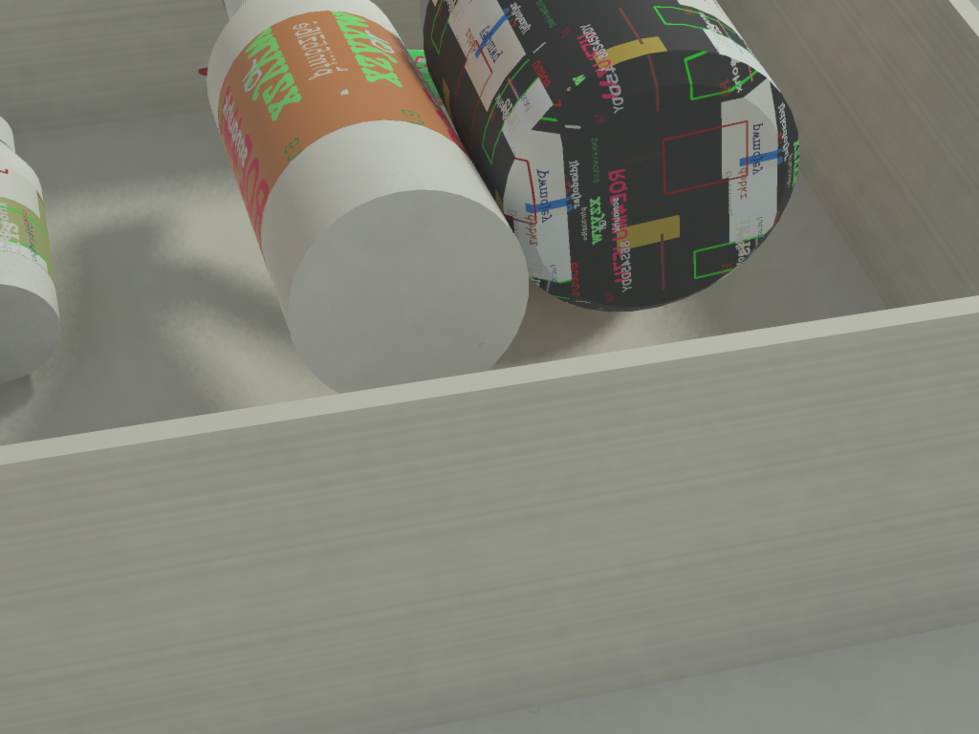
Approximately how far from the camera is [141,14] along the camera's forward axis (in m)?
0.720

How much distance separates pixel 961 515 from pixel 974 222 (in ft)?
0.347

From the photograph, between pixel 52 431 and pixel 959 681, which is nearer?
pixel 959 681

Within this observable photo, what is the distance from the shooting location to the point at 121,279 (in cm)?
67.9

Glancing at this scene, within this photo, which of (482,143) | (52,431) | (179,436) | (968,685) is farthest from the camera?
(52,431)

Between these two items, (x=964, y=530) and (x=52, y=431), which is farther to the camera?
(x=52, y=431)

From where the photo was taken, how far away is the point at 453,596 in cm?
51.5

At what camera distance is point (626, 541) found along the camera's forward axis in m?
0.519

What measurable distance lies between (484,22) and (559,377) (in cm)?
11.4

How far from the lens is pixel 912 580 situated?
56.2 centimetres

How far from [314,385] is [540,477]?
16.4 cm

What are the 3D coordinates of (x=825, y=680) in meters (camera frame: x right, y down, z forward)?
(0.093, 0.086, 0.565)

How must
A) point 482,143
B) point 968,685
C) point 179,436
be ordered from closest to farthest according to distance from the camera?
point 179,436, point 482,143, point 968,685

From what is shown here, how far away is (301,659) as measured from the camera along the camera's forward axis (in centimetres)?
51.6

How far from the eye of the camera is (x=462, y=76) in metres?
0.543

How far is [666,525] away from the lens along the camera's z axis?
0.519m

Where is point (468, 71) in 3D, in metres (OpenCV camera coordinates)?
(-0.005, -0.078, 0.539)

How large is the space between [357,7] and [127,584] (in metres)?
0.192

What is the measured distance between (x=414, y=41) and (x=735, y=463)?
11.81 inches

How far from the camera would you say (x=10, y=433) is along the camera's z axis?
2.042 ft

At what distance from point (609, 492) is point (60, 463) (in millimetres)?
136

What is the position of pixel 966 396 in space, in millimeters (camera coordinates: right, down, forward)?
(120, 7, 517)
